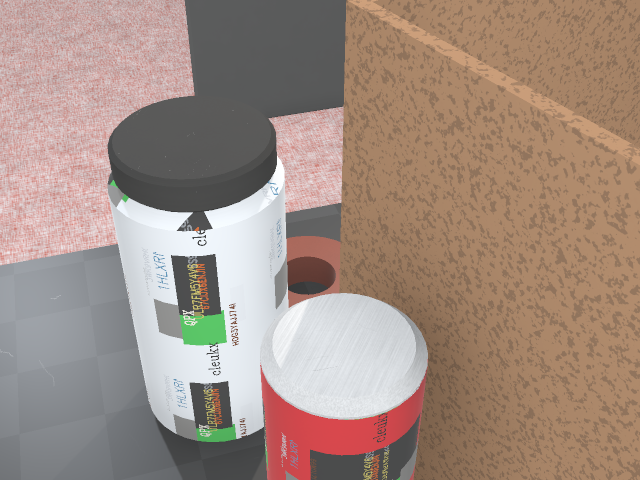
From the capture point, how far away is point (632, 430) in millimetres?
213

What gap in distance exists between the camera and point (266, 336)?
0.26 meters

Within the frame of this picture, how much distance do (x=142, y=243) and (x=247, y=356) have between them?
0.240 feet

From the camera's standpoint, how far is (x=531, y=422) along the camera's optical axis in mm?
249

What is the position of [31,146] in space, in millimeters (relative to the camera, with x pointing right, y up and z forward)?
(-772, 250, 2195)

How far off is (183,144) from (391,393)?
0.429 feet

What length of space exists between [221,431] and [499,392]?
0.16 meters

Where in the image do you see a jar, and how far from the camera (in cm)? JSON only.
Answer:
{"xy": [201, 256], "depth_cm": 31.2}

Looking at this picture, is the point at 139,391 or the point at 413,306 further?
the point at 139,391

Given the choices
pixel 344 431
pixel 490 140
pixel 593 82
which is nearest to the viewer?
pixel 490 140

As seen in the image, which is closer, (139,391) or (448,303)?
(448,303)

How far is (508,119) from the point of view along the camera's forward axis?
20.9cm

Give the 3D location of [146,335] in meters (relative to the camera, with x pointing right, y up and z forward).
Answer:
(-0.075, -0.041, 0.353)

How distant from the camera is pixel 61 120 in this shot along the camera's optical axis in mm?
2300

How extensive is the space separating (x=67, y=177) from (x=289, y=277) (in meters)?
1.74

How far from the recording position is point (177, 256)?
1.024ft

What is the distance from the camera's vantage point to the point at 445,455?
30.1cm

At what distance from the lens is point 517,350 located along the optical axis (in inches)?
9.51
